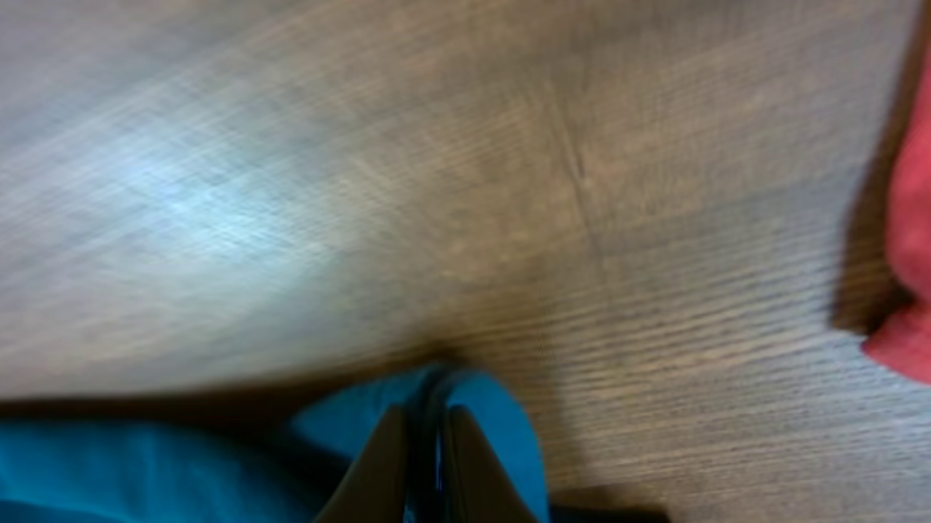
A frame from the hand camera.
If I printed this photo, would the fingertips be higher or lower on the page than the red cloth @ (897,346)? Lower.
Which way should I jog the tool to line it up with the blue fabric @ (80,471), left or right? Left.
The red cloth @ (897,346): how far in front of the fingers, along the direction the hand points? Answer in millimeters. About 36 millimeters.
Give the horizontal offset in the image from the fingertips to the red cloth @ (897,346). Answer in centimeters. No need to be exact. Right: 12 centimeters.
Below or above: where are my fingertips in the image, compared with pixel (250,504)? Above.
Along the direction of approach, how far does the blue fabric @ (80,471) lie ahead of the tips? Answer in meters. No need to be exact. About 0.08 meters.
